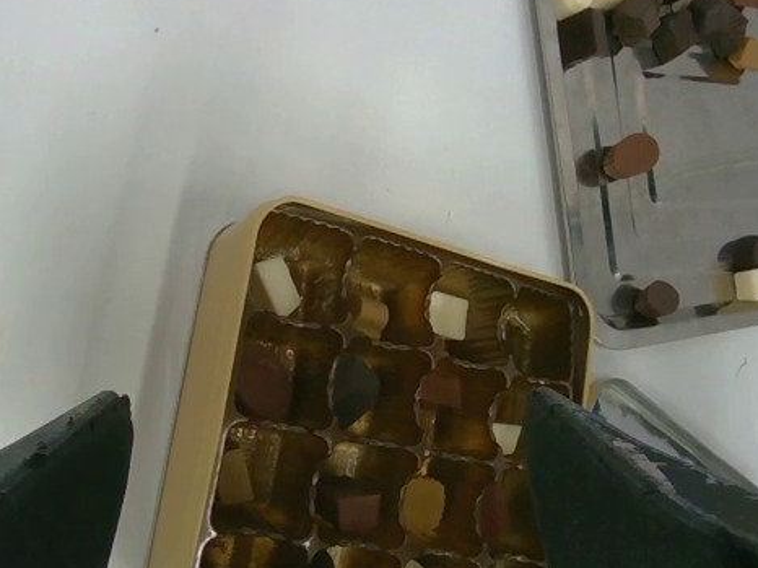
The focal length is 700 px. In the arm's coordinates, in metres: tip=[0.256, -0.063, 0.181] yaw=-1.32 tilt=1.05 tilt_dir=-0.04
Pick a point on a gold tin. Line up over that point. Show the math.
Gold tin: at (230, 550)
Spot straight below the gripper: (153, 397)
Offset right in the image ≈ 0.027 m
Offset up in the image ≈ -0.062 m
Image right, in the arm's axes = (cos(yaw), sin(yaw)) = (cos(-1.32), sin(-1.32)) = (0.248, -0.969)
Image up, in the arm's axes = (-sin(yaw), cos(yaw)) = (0.969, 0.248)
Move = offset right × image right + offset up × image up = 0.027 × (0.248, -0.969) + (-0.062) × (0.969, 0.248) = (-0.053, -0.042) m
Target = tip + move = (0.256, -0.063) + (-0.053, -0.042) = (0.203, -0.105) m
Distance to move = √((-0.053)² + (-0.042)²) = 0.068 m
Already lined up (within 0.02 m)? 0.068 ≥ 0.02, so no
